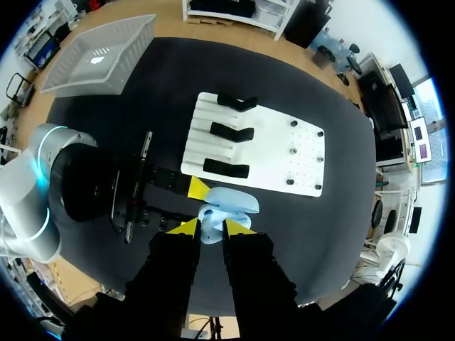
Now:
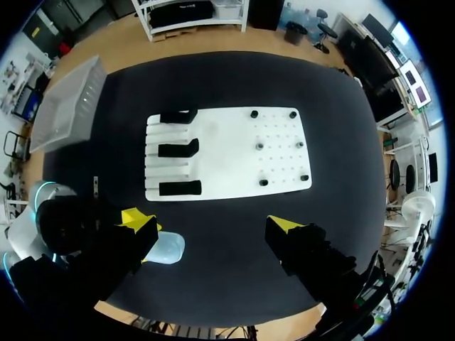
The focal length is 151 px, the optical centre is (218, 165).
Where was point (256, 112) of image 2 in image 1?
[296, 122]
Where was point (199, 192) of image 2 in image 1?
[245, 176]
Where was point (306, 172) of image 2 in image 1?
[319, 183]
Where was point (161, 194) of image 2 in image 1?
[203, 169]
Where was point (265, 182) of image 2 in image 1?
[292, 181]
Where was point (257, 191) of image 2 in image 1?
[284, 188]
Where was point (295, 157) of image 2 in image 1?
[314, 168]
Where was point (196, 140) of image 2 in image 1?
[252, 129]
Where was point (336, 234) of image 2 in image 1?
[328, 241]
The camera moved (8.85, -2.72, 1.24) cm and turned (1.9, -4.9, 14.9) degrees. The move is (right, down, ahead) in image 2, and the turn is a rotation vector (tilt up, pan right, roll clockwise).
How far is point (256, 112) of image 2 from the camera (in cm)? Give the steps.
In image 1: (296, 122)
Lens distortion: too large to triangulate
Depth ≈ 24.7 cm
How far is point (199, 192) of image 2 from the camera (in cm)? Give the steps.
In image 1: (245, 176)
Lens distortion: small
Without the rotation = (245, 176) rotated by (-1.9, 4.9, -14.9) degrees = (261, 172)
Shift in x = 261 − 199 = 62 px
Pixels from centre = 261 − 218 = 43 px
Depth = (focal length × move right − pixels from centre × move ahead) ÷ shift = (151 × 8.85 − 43 × 1.24) ÷ 62 = (1336.35 − 53.32) ÷ 62 = 1283.03 ÷ 62 = 20.7 cm
